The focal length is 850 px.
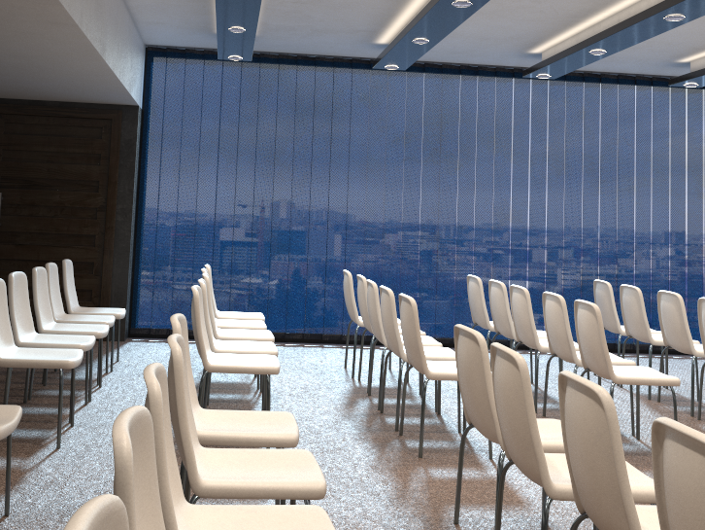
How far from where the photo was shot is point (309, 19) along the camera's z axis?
7560 mm

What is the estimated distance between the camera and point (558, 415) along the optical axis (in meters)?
6.46

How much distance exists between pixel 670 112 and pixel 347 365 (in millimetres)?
4992

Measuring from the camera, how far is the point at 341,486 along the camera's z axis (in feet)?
14.7

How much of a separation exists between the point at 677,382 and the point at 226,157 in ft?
17.5

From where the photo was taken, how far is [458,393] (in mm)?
5761

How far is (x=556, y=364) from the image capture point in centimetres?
892

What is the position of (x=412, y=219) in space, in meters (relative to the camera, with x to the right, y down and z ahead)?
(0.66, -0.51, 9.48)

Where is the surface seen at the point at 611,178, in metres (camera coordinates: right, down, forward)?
(2.93, -0.99, 9.80)

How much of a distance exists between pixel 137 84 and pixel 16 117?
1.34m

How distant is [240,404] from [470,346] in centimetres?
295

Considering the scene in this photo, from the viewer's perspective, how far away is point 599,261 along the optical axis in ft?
32.2

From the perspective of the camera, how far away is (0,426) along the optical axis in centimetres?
333

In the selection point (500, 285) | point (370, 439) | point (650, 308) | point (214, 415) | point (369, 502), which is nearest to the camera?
point (214, 415)

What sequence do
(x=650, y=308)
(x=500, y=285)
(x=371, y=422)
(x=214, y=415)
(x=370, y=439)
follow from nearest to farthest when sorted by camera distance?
1. (x=214, y=415)
2. (x=370, y=439)
3. (x=371, y=422)
4. (x=500, y=285)
5. (x=650, y=308)

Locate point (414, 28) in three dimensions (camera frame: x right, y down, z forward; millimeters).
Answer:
(511, -1921, 6814)

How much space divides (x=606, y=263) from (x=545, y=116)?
178 cm

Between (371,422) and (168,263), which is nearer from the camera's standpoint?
(371,422)

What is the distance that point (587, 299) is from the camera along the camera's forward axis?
9810 mm

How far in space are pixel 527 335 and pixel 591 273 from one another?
3510mm

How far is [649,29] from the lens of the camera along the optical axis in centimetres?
663

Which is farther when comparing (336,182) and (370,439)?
(336,182)
